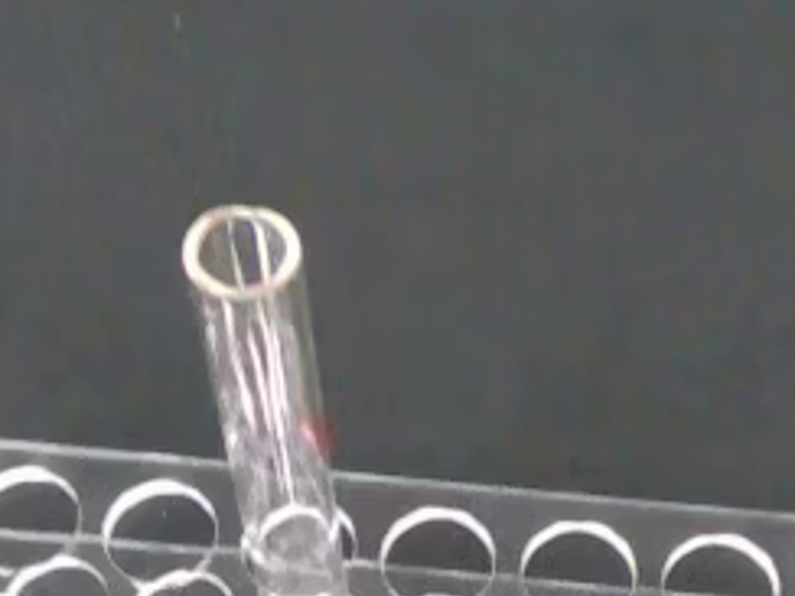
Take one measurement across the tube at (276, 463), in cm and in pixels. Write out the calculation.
Actual size ≈ 1.5 cm
Endpoints: (231, 473), (327, 453)
Apparent size = √((327 - 231)² + (473 - 453)²) = 98 px
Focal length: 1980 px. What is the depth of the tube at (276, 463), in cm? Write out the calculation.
Depth = focal length · actual size / apparent size = 1980 · 1.5 / 98 = 30.3 cm
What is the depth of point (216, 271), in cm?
27.8
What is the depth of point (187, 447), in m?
0.433
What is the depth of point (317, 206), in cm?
47.0
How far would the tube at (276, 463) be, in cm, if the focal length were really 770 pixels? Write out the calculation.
Depth = focal length · actual size / apparent size = 770 · 1.5 / 98 = 11.8 cm
